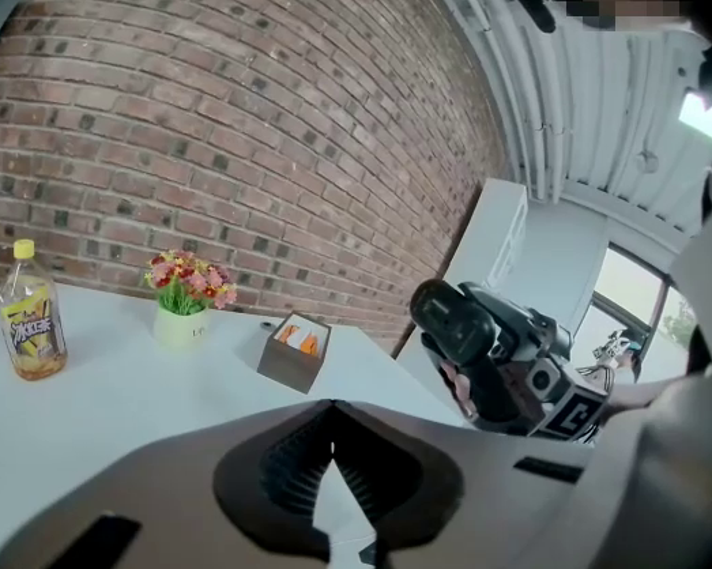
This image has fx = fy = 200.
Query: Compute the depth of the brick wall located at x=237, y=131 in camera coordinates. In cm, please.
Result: 41.6 cm
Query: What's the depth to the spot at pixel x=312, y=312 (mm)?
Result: 830 mm
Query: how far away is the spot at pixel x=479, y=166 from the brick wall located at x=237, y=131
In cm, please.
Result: 149.2 cm
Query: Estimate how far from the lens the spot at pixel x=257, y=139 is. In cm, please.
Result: 45.8 cm
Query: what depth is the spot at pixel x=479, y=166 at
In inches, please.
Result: 49.2 in
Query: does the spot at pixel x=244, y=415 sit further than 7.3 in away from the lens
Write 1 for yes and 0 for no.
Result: 1
